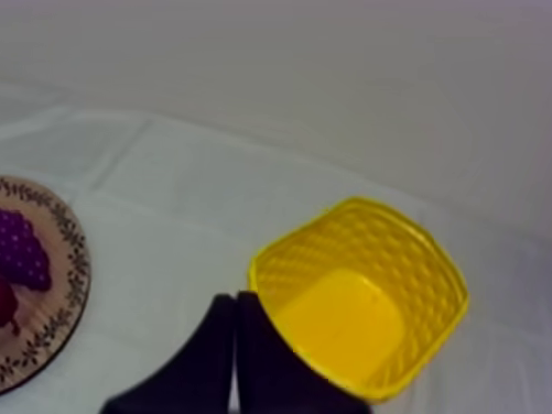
lens-to-spot at pixel (509,330) distance: 523 mm
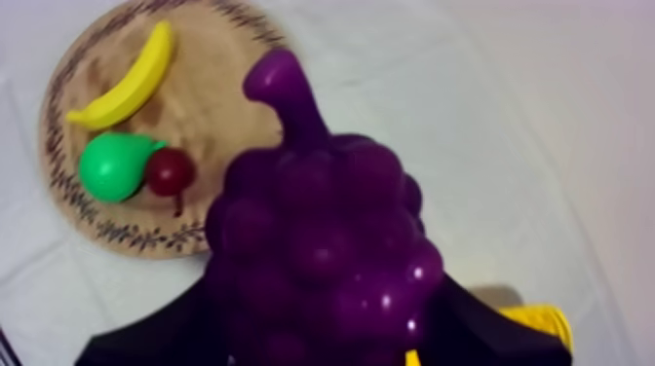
lens-to-spot at pixel (150,204) distance: 339 mm
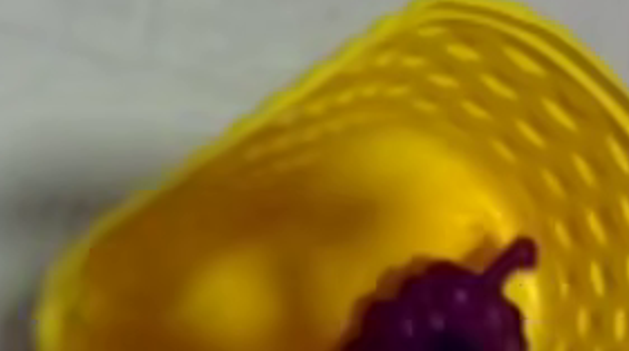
lens-to-spot at pixel (314,121) distance: 300 mm
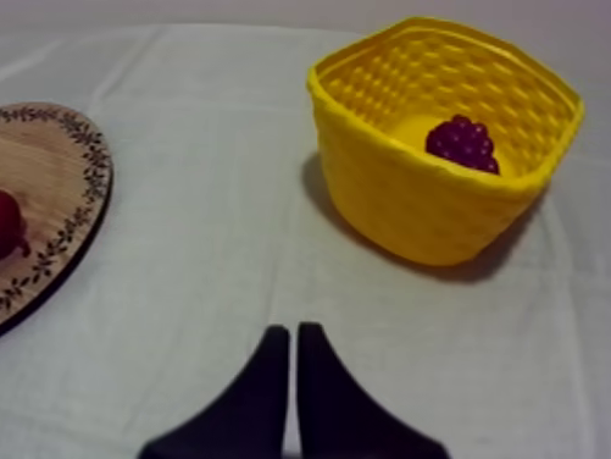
lens-to-spot at pixel (464,89) distance: 432 mm
